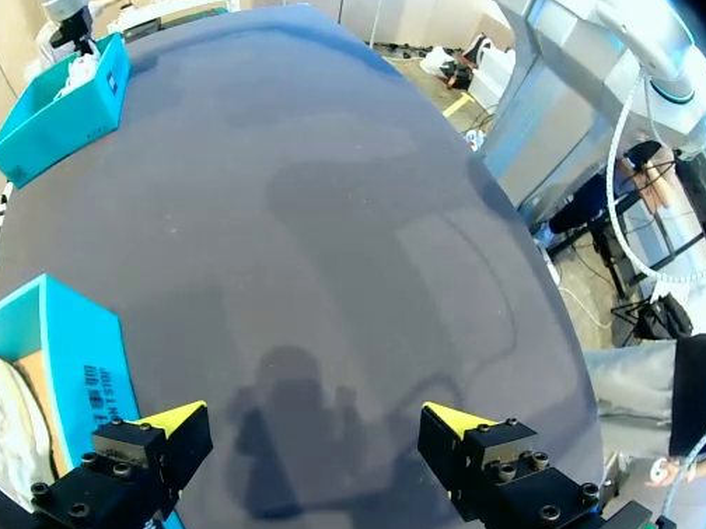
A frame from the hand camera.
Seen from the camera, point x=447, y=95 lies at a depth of 2.060 meters.
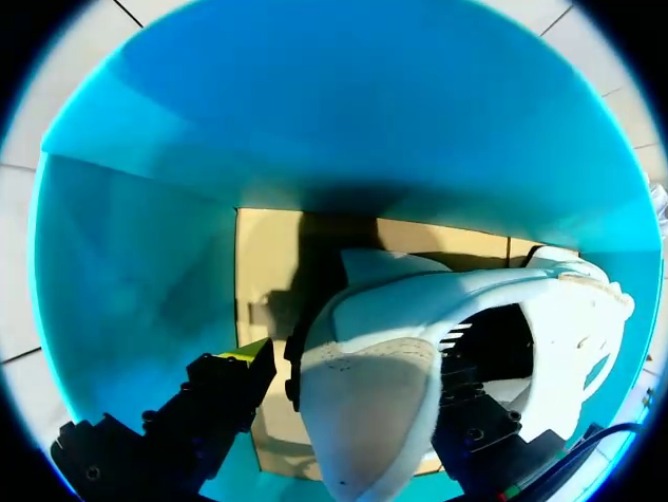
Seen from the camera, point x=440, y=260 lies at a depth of 0.143 meters.
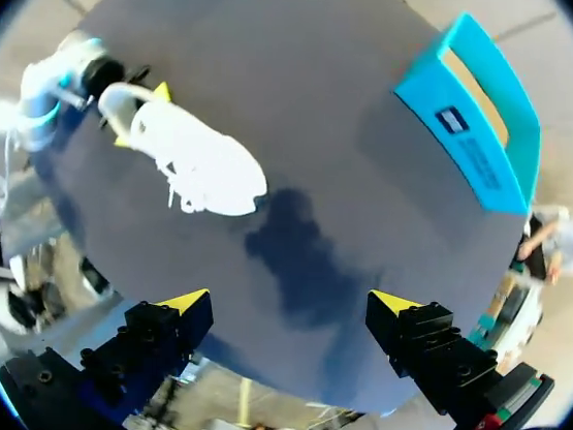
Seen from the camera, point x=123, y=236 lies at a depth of 0.322 meters.
